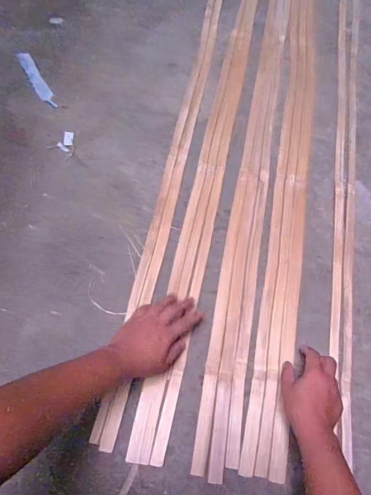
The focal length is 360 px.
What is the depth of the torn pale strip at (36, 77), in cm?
86.1
